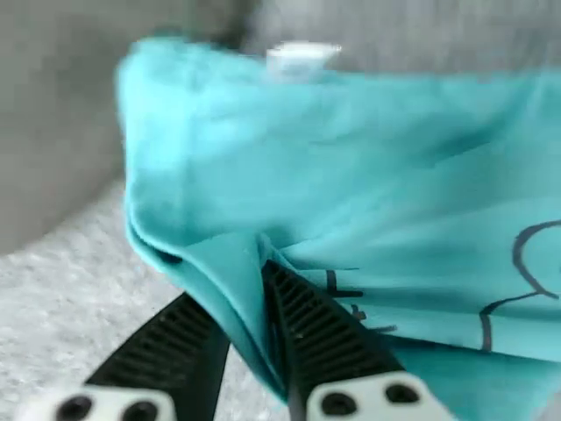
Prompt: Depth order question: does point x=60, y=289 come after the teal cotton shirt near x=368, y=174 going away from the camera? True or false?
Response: true

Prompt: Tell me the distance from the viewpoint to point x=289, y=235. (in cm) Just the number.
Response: 13.1

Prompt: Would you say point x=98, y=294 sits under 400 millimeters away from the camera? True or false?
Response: true

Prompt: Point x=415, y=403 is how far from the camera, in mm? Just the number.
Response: 73

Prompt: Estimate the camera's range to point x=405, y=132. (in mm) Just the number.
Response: 114

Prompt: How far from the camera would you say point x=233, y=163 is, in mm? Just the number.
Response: 120

